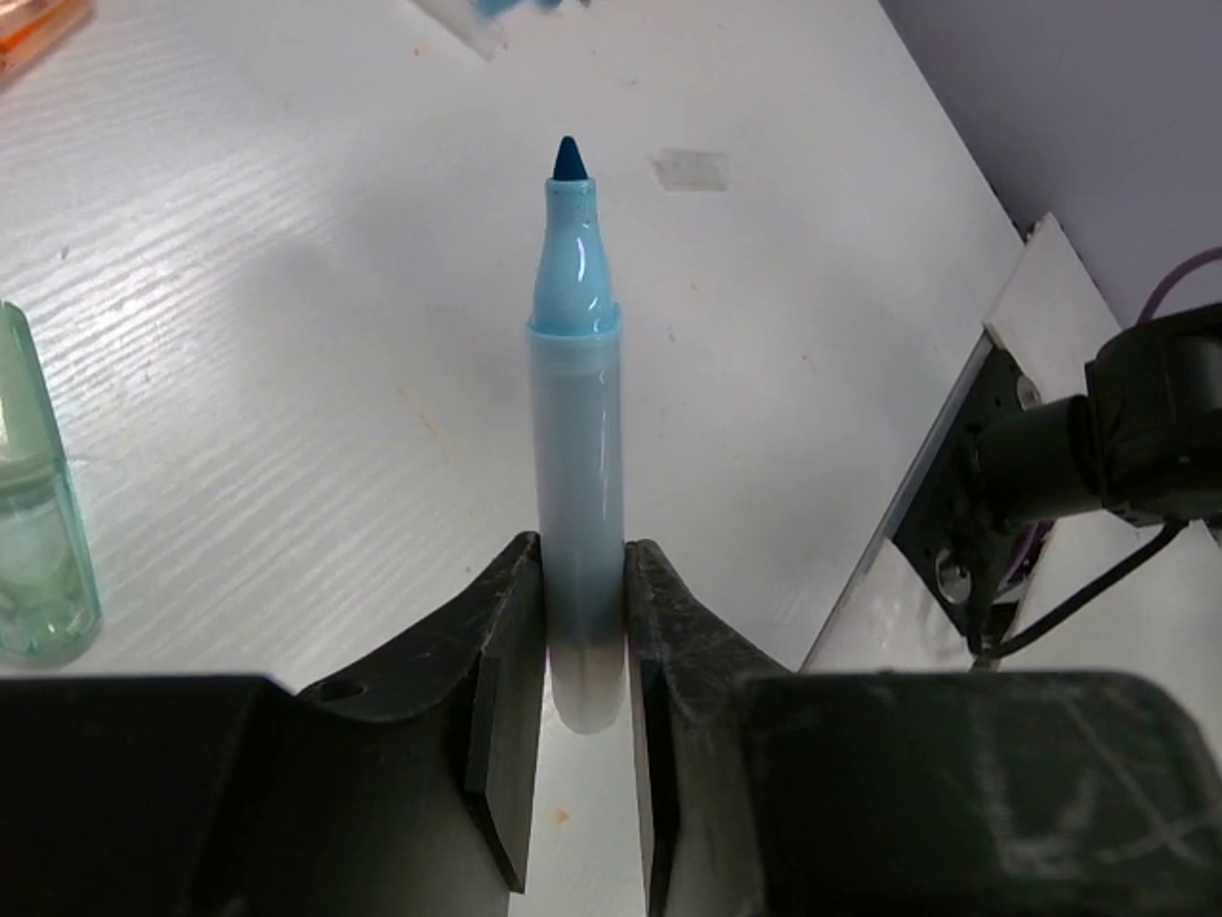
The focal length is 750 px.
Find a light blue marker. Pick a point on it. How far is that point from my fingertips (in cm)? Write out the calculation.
Where the fingertips would meet: pixel (587, 550), depth ≈ 14.9 cm
Light blue marker: pixel (575, 319), depth ≈ 10.5 cm
Forward = object depth − fingertip depth = 10.5 − 14.9 = -4.4 cm
Right of the fingertips ≈ 0.0 cm
Down from the fingertips ≈ -3.7 cm
Distance = √(forward² + right² + down²) = √((-4.4)² + 0.0² + (-3.7)²) = 5.7 cm
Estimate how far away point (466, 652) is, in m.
0.087
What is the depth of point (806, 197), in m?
0.405
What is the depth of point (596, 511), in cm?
11.8
